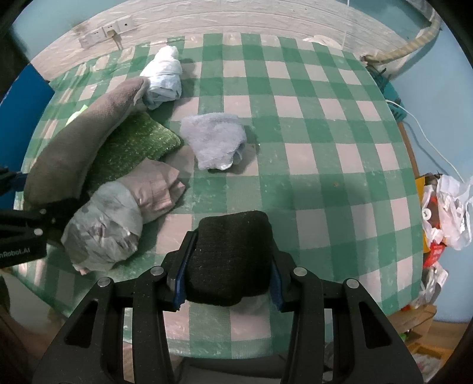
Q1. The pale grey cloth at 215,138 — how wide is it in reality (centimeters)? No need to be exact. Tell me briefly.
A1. In reality, the pale grey cloth at 215,138 is 5cm wide.

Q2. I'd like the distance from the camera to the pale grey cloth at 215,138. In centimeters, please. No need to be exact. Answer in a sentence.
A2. The scene depth at the pale grey cloth at 215,138 is 14cm.

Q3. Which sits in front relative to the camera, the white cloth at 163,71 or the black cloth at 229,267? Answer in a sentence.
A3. Of the white cloth at 163,71 and the black cloth at 229,267, the lower depth value goes to the black cloth.

